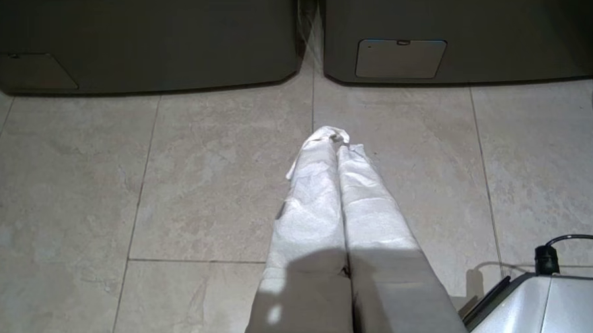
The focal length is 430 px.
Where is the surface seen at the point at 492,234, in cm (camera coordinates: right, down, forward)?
(36.5, 12.8, 80.3)

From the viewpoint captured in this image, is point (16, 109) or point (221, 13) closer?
point (221, 13)

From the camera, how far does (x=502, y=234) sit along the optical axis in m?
0.802

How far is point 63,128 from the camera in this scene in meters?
0.959

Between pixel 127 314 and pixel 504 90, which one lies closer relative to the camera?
pixel 127 314

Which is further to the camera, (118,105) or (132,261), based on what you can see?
(118,105)

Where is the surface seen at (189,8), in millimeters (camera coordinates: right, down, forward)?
(-186, -275, 752)

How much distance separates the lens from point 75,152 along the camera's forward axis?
932 millimetres

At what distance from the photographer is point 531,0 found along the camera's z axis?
73.4cm

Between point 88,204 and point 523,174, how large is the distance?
0.881m

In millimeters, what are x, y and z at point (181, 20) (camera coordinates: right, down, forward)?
(-207, -262, 776)

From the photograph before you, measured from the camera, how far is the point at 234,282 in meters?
0.794

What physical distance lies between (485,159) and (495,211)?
0.114 m

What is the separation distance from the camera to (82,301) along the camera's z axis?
2.618 feet

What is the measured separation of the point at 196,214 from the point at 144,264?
135 millimetres

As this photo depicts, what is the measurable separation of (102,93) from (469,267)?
859mm

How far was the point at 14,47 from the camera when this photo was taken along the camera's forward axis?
2.699 feet

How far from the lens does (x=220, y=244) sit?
0.826m

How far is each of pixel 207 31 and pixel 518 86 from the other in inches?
26.45

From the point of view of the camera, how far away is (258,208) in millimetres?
854

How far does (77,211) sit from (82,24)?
36.8 cm
